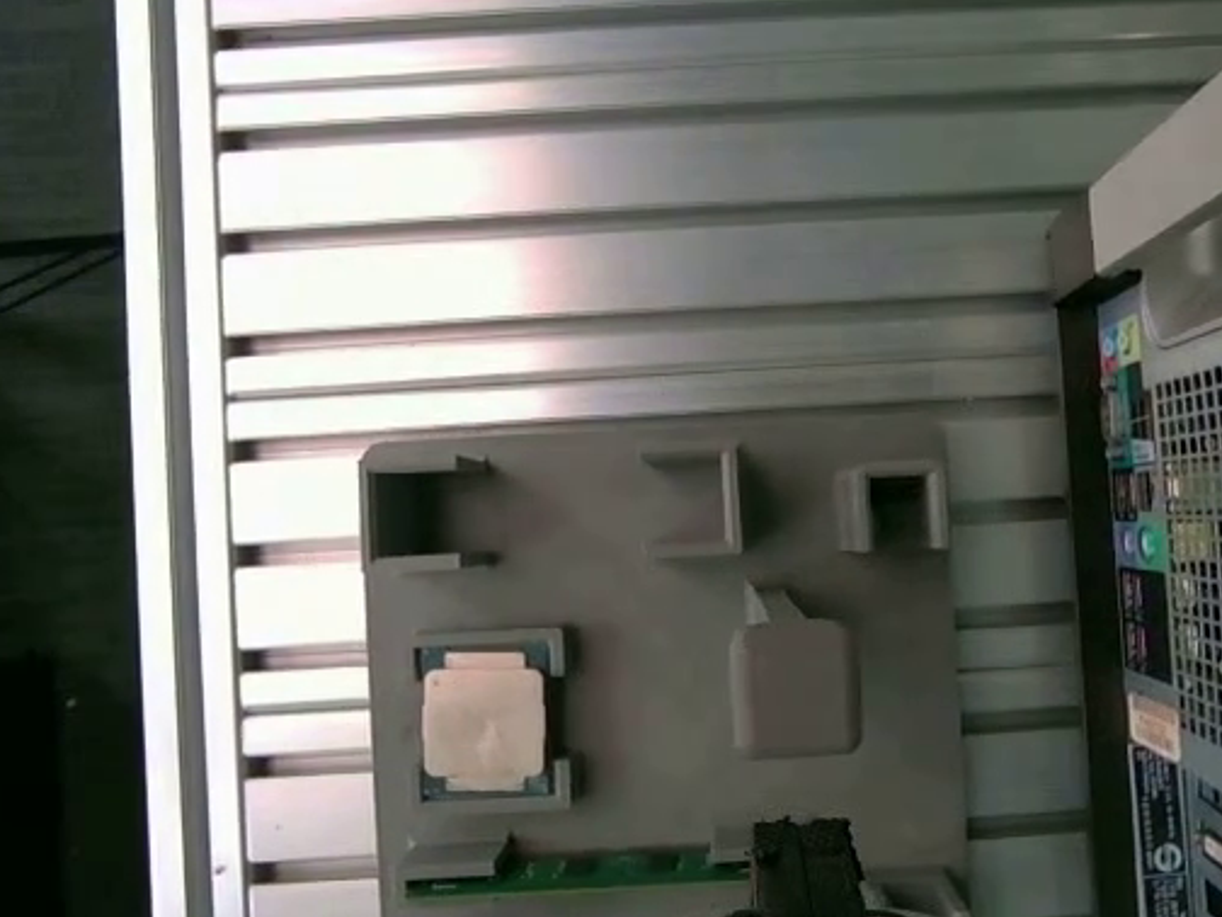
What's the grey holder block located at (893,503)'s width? 3.7 cm
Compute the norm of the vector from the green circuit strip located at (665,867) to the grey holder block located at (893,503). 15.3 cm
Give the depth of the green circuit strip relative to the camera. 34.0 cm
